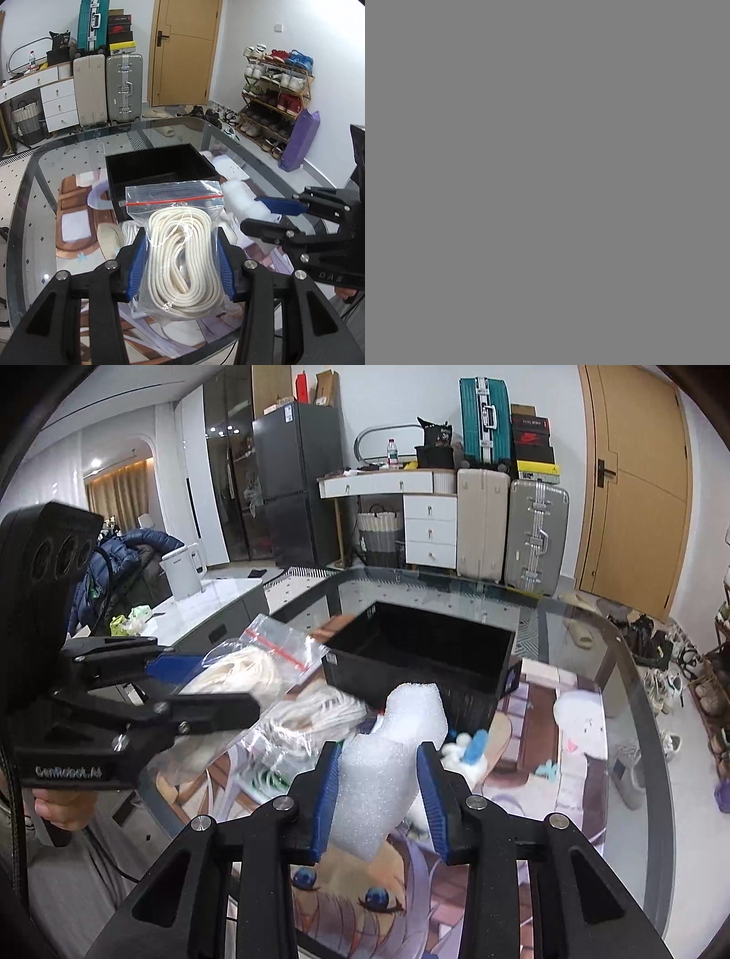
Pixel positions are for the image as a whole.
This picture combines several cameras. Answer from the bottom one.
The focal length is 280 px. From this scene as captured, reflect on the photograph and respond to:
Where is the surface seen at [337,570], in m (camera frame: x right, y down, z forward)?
(-0.309, -0.844, 1.986)

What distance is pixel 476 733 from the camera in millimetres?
231

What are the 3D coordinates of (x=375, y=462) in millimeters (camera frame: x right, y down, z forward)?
(-17, -1671, 1658)

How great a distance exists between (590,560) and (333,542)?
6.512 ft

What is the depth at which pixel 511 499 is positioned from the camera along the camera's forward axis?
1162 millimetres

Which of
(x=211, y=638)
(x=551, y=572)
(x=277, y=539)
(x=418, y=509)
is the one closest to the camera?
(x=211, y=638)

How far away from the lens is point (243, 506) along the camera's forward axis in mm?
2031

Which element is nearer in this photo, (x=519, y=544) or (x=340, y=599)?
(x=340, y=599)

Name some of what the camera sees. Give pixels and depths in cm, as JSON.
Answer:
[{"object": "open black box", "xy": [456, 694], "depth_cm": 21.9}, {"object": "printed mat", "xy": [525, 776], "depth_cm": 22.4}]

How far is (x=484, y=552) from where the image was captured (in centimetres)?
145.4

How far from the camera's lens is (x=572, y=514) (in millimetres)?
1327

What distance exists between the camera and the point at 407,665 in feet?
1.16

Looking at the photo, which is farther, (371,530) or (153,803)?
(371,530)

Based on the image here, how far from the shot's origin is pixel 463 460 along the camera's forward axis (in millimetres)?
1202

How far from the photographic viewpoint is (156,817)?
0.635 feet

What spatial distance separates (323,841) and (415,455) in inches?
82.79

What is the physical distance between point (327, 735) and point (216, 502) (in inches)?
123.12

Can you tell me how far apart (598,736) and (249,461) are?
111.31 inches
